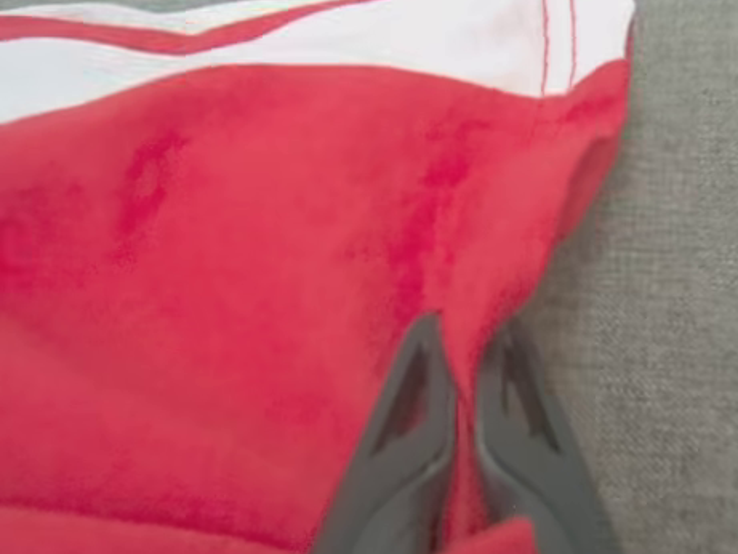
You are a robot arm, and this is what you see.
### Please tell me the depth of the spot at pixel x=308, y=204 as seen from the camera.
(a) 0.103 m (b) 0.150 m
(b)

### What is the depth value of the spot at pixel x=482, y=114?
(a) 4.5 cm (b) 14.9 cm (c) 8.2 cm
(b)

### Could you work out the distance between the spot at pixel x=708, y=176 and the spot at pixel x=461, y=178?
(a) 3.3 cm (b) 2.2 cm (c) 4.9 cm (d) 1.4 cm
(c)

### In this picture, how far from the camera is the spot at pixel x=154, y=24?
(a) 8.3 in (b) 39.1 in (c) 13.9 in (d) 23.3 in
(a)

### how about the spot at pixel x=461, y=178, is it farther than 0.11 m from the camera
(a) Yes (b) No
(a)

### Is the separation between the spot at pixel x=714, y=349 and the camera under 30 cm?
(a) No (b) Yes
(b)

